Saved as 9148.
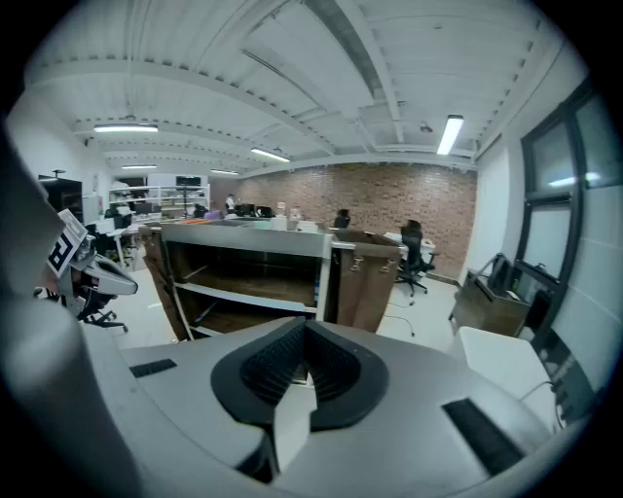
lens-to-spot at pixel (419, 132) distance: 192 centimetres
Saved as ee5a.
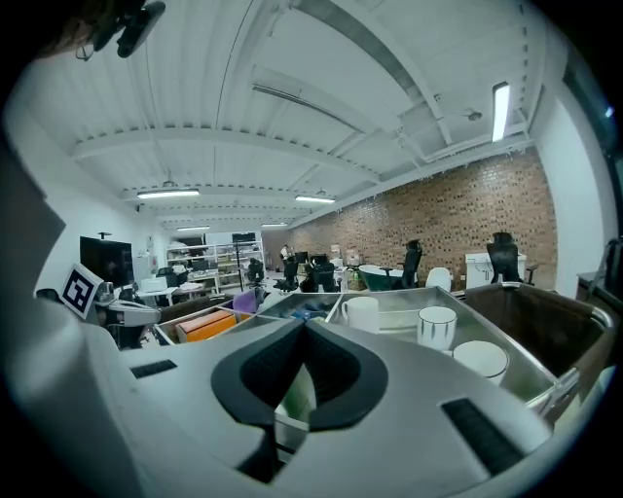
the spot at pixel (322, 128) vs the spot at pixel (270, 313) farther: the spot at pixel (322, 128)
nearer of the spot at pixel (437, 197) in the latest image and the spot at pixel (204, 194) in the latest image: the spot at pixel (437, 197) in the latest image
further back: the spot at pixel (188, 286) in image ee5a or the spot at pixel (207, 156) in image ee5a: the spot at pixel (188, 286) in image ee5a
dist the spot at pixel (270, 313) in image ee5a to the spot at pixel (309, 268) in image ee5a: 208 centimetres
